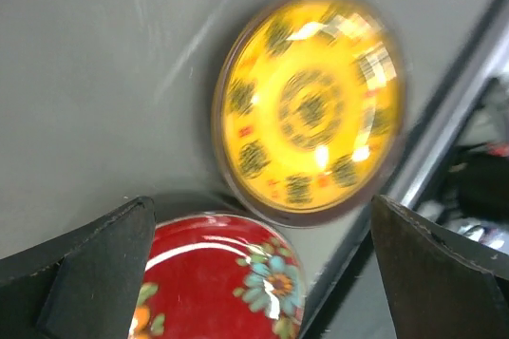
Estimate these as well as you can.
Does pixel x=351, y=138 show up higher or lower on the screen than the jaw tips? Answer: higher
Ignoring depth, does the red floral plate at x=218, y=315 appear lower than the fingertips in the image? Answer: yes
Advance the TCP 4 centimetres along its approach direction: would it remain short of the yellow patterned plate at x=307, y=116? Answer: yes
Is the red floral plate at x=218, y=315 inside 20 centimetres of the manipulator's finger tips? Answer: yes
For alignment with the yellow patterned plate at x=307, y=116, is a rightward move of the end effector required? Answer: yes
